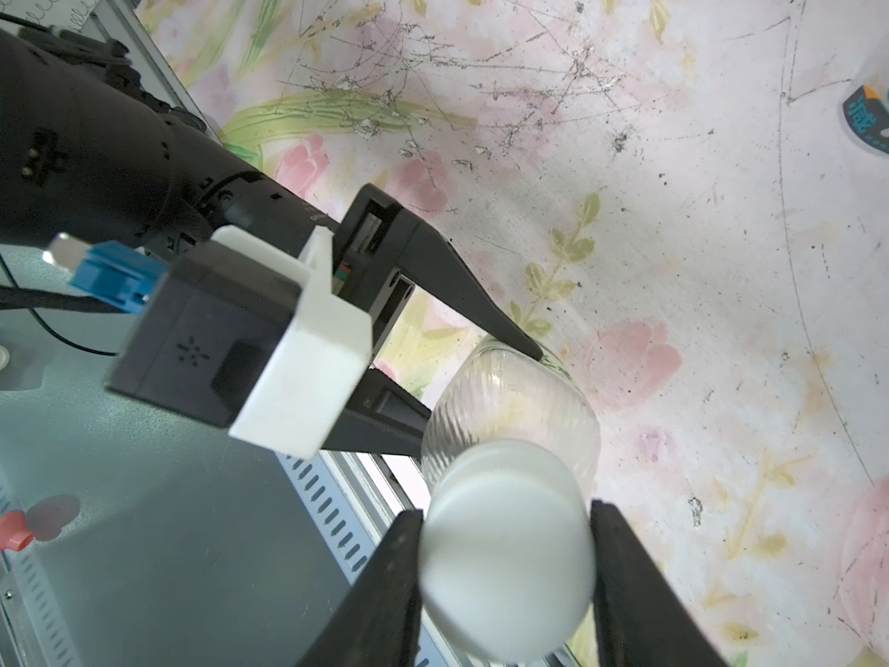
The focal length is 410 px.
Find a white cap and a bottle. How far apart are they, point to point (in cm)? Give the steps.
White cap: pixel (506, 539), depth ≈ 8.3 cm
Bottle: pixel (522, 474), depth ≈ 8.5 cm
Gap across the image ≈ 1.2 cm
Depth gap = 8.5 - 8.3 = 0.2 cm
Straight-line distance = sqrt(gap across the image^2 + depth gap^2) = sqrt(1.2^2 + 0.2^2) = 1.2 cm
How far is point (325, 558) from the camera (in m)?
0.361
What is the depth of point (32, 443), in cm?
48.0
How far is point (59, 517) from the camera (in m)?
0.460
